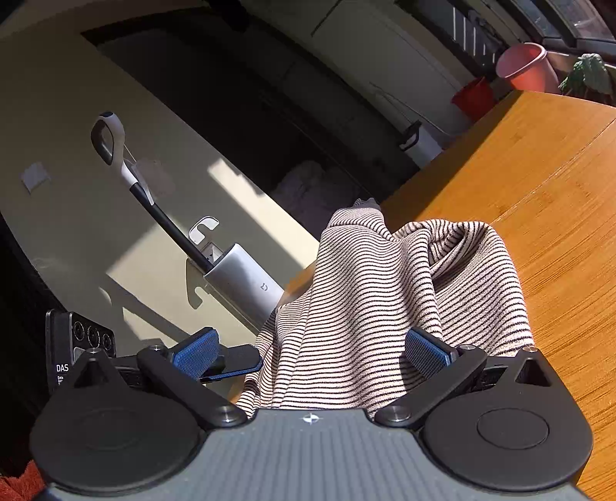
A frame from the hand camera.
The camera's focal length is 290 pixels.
Query: Estimate how far from the lens the spot at x=432, y=194 is. [centimetres] Reply in plain English.
Result: The spot at x=432, y=194 is at a depth of 33.0 centimetres.
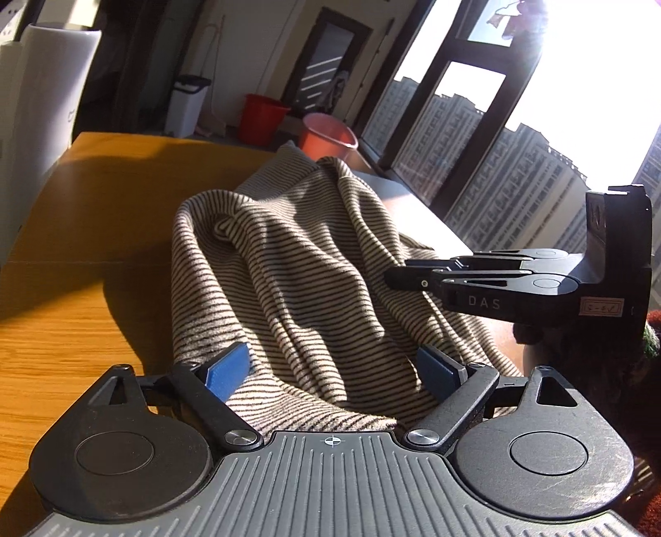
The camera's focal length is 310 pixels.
Query: Estimate how far from the lens the spot at x=157, y=276 is. [centimetres] Reply in plain English.
Result: The spot at x=157, y=276 is at a depth of 18.4 centimetres.
